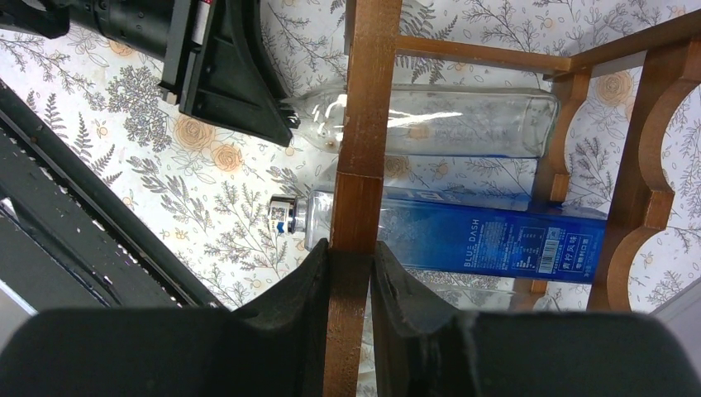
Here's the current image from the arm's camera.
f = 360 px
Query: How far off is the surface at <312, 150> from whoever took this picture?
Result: About 36.9 cm.
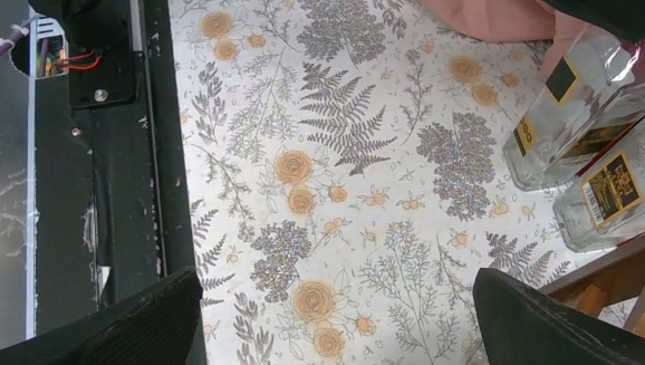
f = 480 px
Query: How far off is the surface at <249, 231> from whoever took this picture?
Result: About 49.7 cm.
